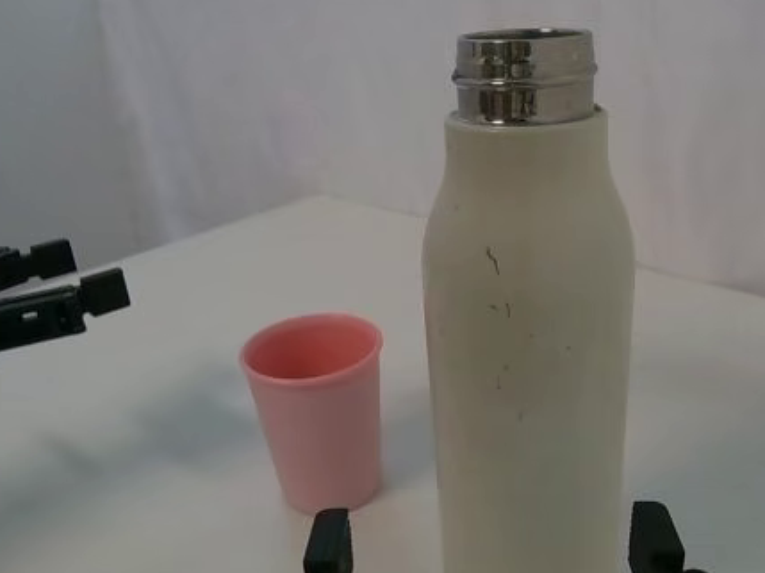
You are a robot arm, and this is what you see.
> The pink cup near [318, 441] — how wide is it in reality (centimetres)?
5.6 cm
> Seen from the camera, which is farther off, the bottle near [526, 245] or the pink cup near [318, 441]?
the pink cup
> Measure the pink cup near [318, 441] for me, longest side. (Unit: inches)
3.9 in
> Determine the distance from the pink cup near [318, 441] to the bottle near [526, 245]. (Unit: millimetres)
179 mm
